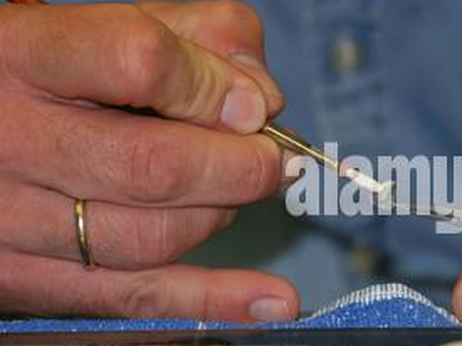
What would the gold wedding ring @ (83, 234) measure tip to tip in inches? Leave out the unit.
0.8
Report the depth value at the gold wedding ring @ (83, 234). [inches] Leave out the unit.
19.5
